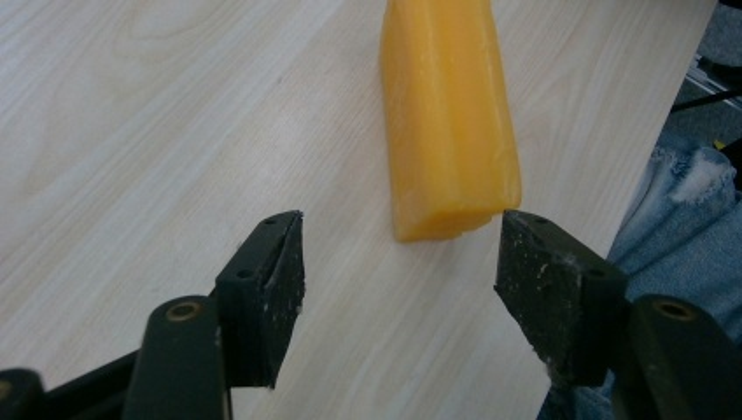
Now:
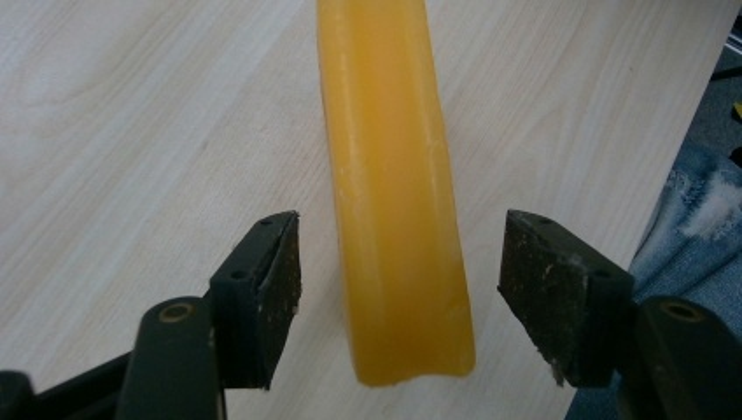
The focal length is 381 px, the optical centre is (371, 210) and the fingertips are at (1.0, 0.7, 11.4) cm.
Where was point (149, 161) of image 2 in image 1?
[233, 89]
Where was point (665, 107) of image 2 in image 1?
[655, 83]
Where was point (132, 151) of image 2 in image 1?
[219, 80]
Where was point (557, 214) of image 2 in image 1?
[567, 159]
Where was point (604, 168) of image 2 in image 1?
[606, 126]
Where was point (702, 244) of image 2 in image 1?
[689, 207]
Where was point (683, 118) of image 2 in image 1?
[669, 93]
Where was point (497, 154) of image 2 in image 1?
[519, 107]
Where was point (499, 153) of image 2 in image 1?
[520, 106]
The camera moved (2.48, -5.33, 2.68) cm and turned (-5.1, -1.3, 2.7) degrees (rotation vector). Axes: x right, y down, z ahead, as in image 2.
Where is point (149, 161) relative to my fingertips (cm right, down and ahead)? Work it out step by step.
Same point in image 1: (233, 89)
Lens distortion: small
Without the rotation = (233, 89) rotated by (5.1, 1.3, -2.7) degrees = (232, 58)
Shift in y = 58 - 161 = -103 px
Pixels from centre = 58 - 210 = -152 px
Depth = (focal length * move down - pixels from centre * move ahead) / shift = (381 * (-5.33) - (-152) * 2.68) / (-103) = (-2030.73 - (-407.36)) / (-103) = -1623.37 / (-103) = 15.8 cm
Right of the camera = (x - centre x) * depth / focal length = (149 - 371) * 15.8 / 381 = -9.2 cm
Down from the camera = (y - centre y) * depth / focal length = (161 - 210) * 15.8 / 381 = -2.0 cm
Offset = (right, down, depth) - fingertips = (-9.2, -2.0, 15.8) - (1.0, 0.7, 11.4) = (-10.2, -2.7, 4.4) cm
If I closed now, would that point be between the fingertips? no
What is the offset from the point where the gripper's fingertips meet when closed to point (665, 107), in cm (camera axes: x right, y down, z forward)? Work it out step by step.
Same point in image 1: (655, 83)
Lens distortion: small
Without the rotation = (655, 83) rotated by (5.1, 1.3, -2.7) degrees = (672, 27)
Shift in y = 27 - 107 = -80 px
Pixels from centre = 27 - 210 = -183 px
Depth = (focal length * move down - pixels from centre * move ahead) / shift = (381 * (-5.33) - (-183) * 2.68) / (-80) = (-2030.73 - (-490.44)) / (-80) = -1540.29 / (-80) = 19.3 cm
Right of the camera ≈ 15.1 cm
Down from the camera ≈ -5.2 cm
Offset = (right, down, depth) - fingertips = (15.1, -5.2, 19.3) - (1.0, 0.7, 11.4) = (14.1, -5.9, 7.9) cm
If I closed now, would that point be between the fingertips? no
